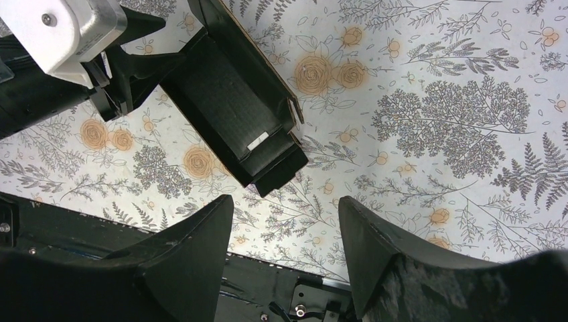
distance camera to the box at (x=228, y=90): 33 centimeters
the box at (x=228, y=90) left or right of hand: left
